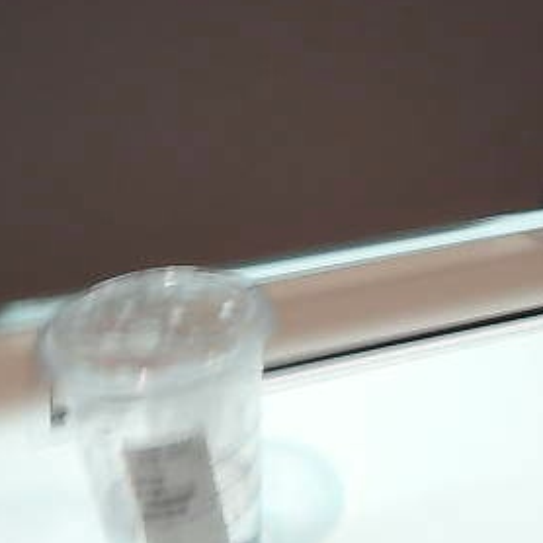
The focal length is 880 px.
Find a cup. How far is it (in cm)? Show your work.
Location: (161, 430)
Opposite edges: (75, 432), (258, 432)
Apparent size = 258 − 75 = 183 px
Actual size ≈ 7.2 cm
Distance from the camera = focal length × actual size / apparent size = 880 × 7.2 / 183 = 34.6 cm
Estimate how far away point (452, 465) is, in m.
0.449
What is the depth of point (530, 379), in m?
0.518
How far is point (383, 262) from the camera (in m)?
0.691
